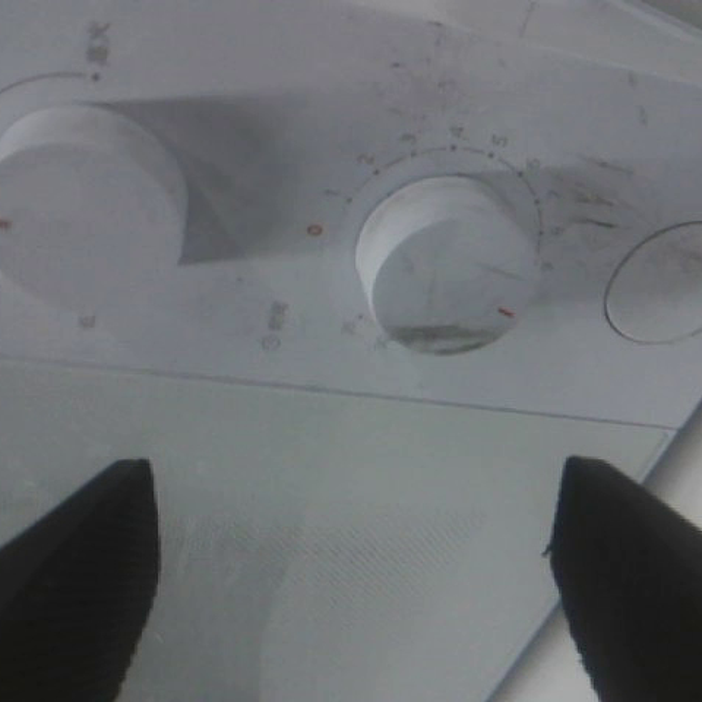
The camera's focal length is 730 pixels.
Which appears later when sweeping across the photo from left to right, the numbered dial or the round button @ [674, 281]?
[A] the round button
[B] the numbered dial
[A]
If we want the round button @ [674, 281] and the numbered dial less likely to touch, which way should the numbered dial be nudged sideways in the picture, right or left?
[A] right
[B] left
[B]
